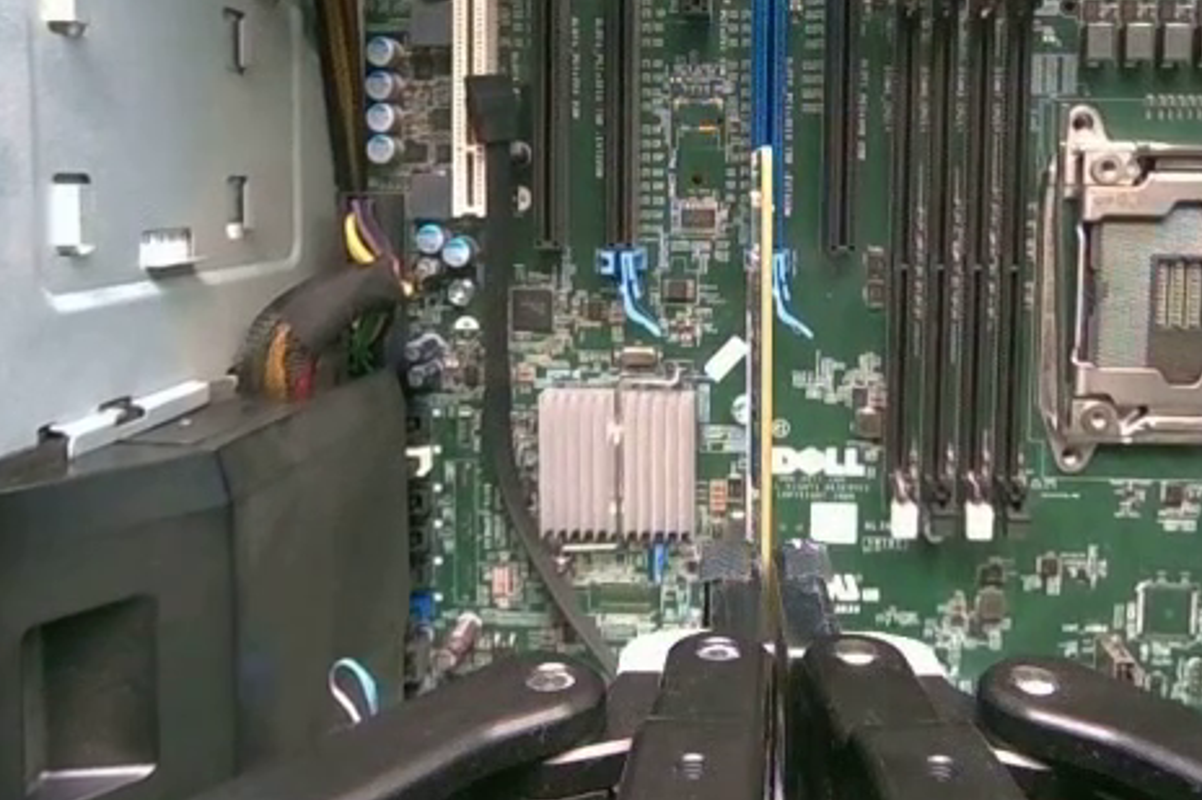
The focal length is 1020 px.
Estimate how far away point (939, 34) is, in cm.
28.4
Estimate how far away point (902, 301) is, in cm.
29.0
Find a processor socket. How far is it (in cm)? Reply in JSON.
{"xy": [1179, 257], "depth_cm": 28.5}
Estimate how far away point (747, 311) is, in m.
0.294
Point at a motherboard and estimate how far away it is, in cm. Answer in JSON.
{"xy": [944, 216], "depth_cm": 28.8}
